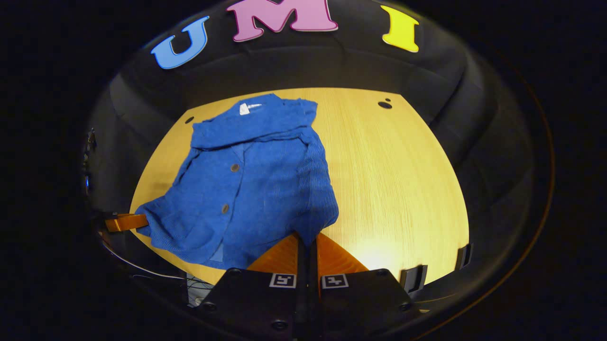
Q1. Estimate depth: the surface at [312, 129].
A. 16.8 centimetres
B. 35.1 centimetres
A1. B

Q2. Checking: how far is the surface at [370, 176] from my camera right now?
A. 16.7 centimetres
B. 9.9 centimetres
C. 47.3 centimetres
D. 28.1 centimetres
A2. D

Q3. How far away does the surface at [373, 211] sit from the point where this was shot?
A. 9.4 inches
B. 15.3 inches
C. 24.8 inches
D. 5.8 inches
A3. A

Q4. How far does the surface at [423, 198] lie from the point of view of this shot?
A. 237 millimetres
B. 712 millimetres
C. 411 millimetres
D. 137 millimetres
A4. A

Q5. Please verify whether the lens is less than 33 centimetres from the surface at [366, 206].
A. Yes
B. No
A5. A

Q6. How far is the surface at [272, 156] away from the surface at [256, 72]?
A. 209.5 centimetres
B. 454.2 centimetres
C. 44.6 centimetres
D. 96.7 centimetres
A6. C

